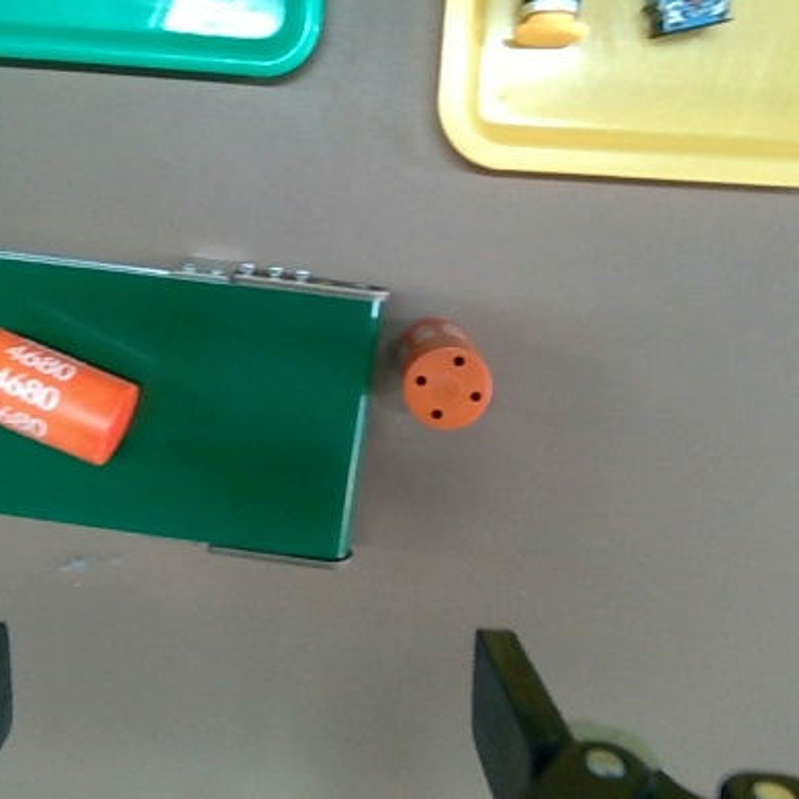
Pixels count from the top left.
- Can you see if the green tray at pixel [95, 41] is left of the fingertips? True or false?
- True
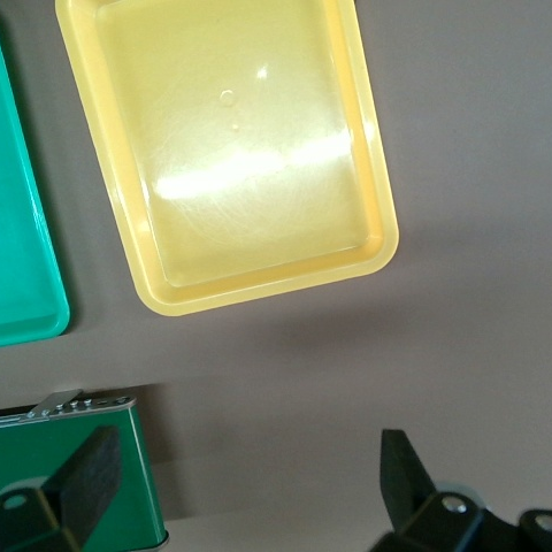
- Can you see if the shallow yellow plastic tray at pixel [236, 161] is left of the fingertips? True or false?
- True
